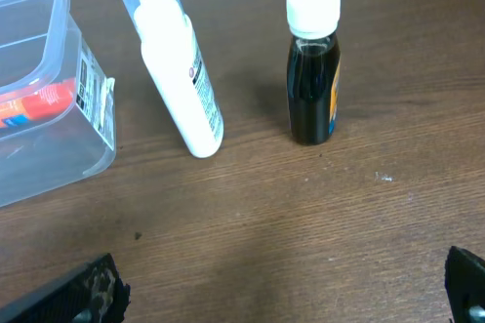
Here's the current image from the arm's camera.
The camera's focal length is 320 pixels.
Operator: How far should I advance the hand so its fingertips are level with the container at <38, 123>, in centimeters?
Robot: 11.8 cm
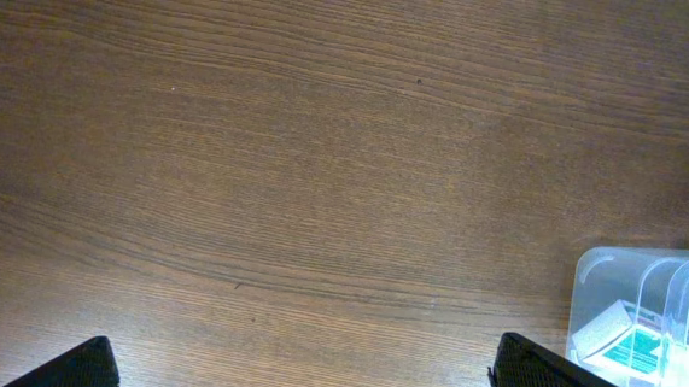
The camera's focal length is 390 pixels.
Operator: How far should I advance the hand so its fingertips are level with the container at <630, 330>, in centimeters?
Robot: 13.9 cm
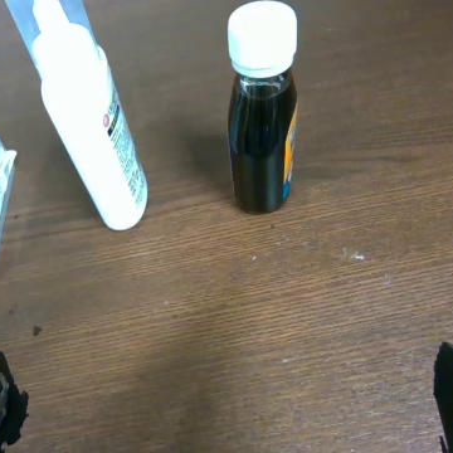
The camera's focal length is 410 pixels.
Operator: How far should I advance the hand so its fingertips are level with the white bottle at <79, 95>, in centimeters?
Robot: 11.9 cm
